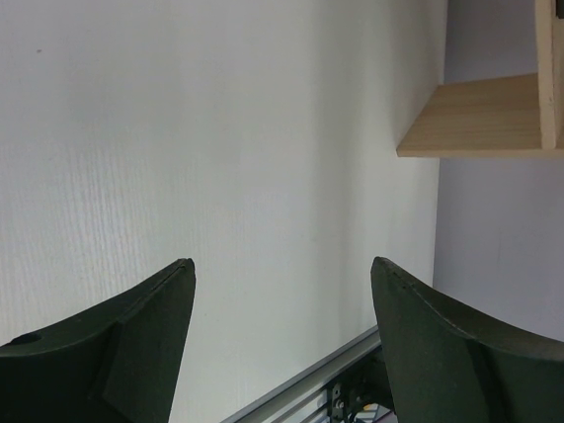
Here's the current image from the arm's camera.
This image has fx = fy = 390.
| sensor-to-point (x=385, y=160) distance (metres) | 0.601 |
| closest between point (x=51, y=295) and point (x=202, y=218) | point (x=51, y=295) |
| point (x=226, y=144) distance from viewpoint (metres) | 0.375 |
